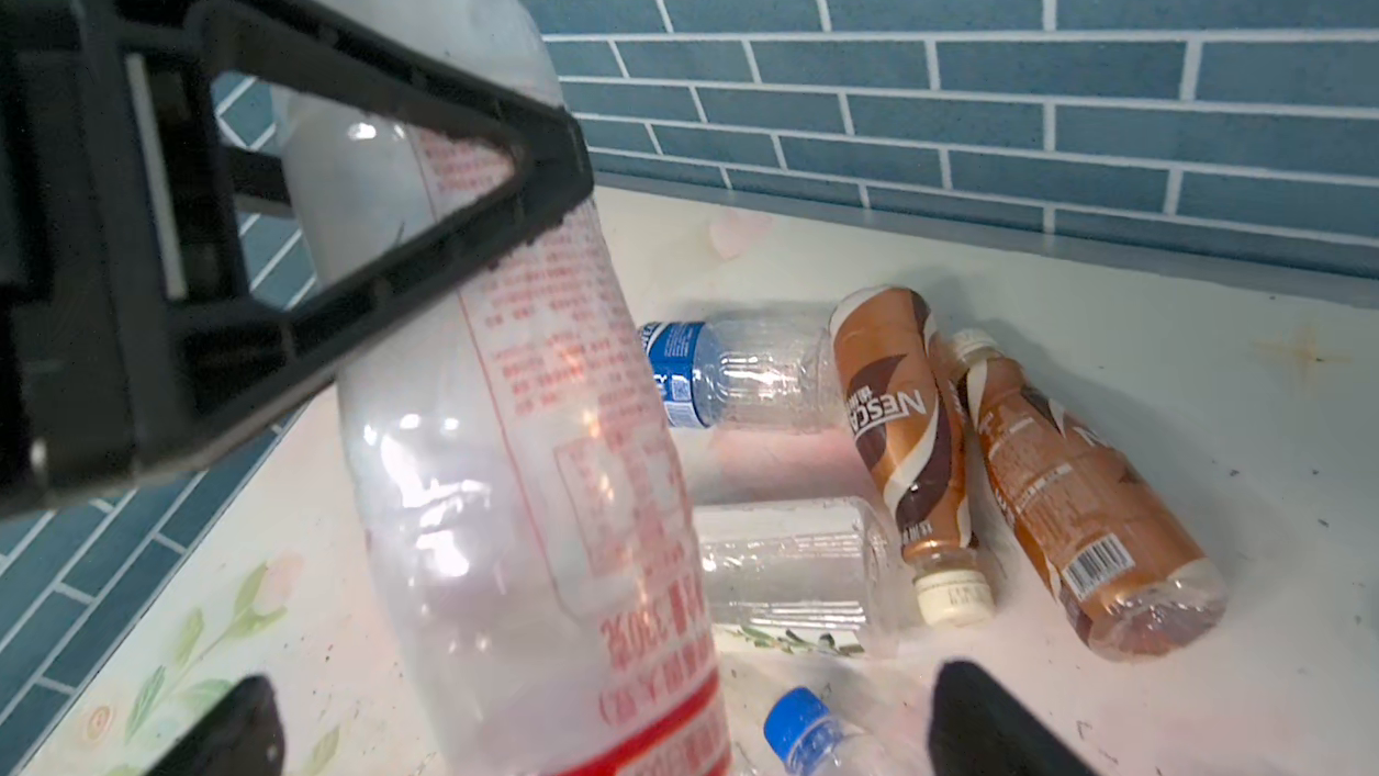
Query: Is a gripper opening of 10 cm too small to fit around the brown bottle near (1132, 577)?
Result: no
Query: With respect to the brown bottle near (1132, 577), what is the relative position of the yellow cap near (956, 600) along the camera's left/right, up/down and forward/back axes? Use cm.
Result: left by 4.5 cm, down by 2.9 cm and forward by 5.2 cm
